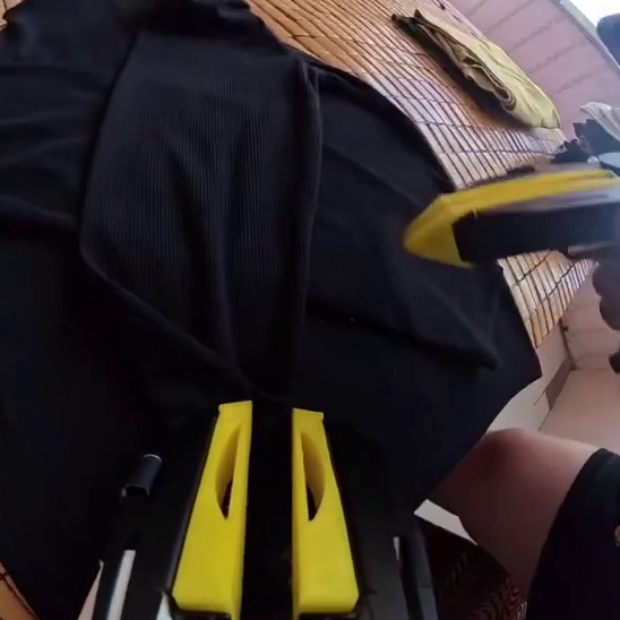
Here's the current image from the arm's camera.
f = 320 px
Now determine: the surface at (324, 381) or the surface at (309, 559), which is farther from the camera? Format: JSON
Answer: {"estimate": "surface at (324, 381)"}
What's the camera depth reading for the surface at (431, 435)? In cm, please. Format: JSON
Answer: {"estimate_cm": 20.8}
How far is the surface at (430, 277) from me, looking through this camera? In cm, please. Format: JSON
Answer: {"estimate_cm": 24.6}
If I'm looking through this camera, how far away is the surface at (204, 197)? In cm, please. Format: JSON
Answer: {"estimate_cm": 17.9}
